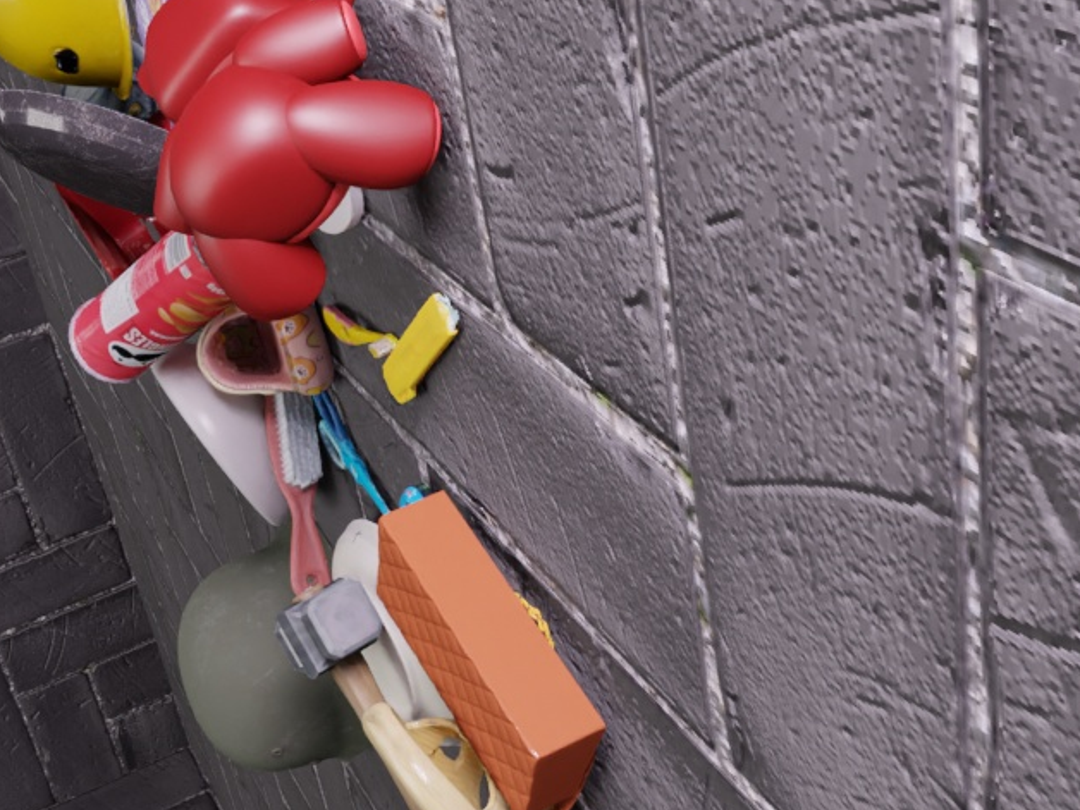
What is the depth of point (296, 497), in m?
1.201
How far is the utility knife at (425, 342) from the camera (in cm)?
90.7
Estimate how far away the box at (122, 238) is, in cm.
132.9
